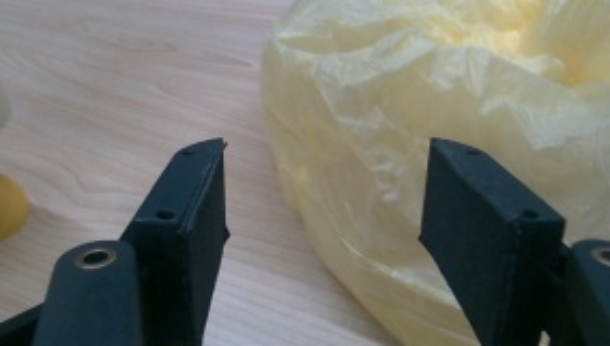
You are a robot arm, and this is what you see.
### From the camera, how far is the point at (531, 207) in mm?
75 mm

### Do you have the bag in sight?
yes

